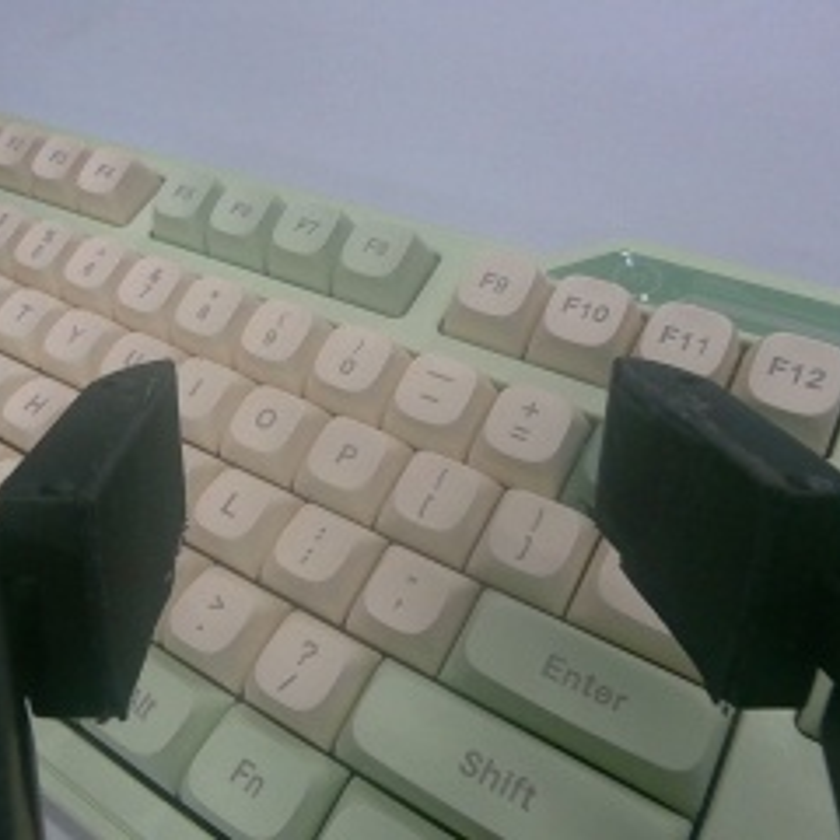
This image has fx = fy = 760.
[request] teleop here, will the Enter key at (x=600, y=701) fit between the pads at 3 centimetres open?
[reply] Yes
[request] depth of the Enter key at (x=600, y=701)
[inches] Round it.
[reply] 4 inches
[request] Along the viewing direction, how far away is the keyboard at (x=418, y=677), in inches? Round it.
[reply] 5 inches
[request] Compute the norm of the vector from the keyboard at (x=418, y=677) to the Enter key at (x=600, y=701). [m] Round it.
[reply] 0.03 metres
